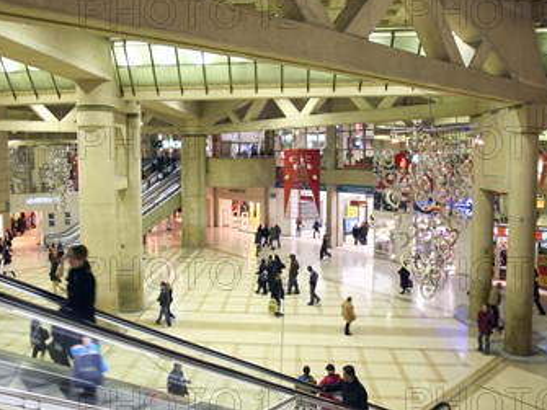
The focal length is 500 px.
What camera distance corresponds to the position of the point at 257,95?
42.8 feet

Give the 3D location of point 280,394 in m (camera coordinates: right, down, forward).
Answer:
(0.04, 1.56, 4.20)

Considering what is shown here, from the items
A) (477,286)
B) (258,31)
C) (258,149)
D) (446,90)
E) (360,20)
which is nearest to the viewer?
(258,31)

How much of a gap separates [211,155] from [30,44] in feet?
77.2

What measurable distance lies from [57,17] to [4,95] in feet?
40.2

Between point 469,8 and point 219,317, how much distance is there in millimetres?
9249

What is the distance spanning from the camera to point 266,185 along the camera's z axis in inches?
1032

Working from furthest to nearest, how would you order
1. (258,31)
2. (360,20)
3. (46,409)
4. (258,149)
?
(258,149) → (360,20) → (258,31) → (46,409)

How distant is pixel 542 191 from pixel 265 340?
1043 cm

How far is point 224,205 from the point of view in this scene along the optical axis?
3058cm

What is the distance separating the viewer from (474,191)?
42.6 feet

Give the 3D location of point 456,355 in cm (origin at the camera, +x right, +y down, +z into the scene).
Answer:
(382, 315, 1099)

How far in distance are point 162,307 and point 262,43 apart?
30.2 feet

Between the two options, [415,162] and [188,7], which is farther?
[415,162]

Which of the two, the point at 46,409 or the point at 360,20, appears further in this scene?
the point at 360,20

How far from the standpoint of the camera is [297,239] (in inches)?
1028

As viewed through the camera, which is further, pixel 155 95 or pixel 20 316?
pixel 155 95

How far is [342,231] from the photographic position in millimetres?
25038

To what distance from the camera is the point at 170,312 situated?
493 inches

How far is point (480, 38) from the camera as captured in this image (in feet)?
24.0

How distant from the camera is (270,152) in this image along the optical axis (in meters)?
28.9

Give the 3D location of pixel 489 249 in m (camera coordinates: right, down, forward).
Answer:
(5.42, 1.10, 13.17)

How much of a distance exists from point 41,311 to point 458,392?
8203mm
